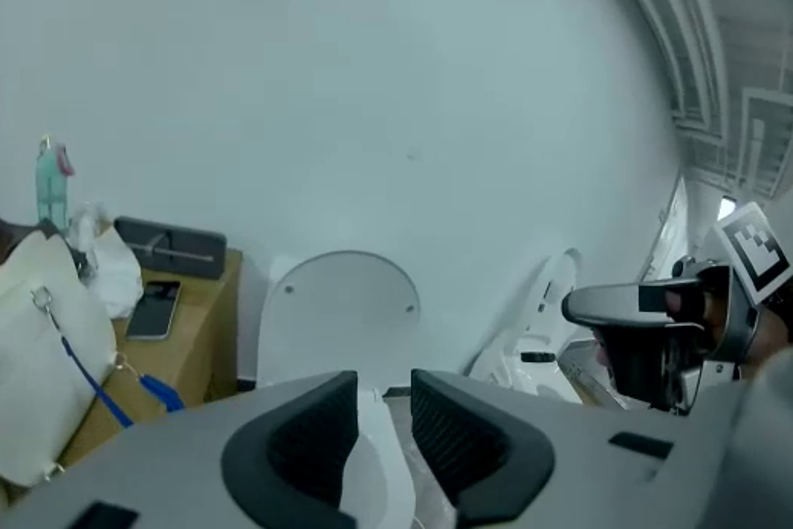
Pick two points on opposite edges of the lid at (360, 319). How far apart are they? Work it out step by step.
Physical span: about 35.9 cm
Edges: (261, 316), (417, 322)
Apparent span = sqrt((417 - 261)^2 + (322 - 316)^2) = 156 px
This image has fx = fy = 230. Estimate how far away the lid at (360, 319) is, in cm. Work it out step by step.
Distance from the camera = focal length * physical span / apparent span = 230 * 35.9 / 156 = 52.9 cm
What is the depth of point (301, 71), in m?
0.46
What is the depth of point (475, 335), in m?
1.05
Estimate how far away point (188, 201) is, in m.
0.50
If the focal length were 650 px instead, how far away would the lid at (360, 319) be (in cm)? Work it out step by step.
Distance from the camera = focal length * physical span / apparent span = 650 * 35.9 / 156 = 149.6 cm
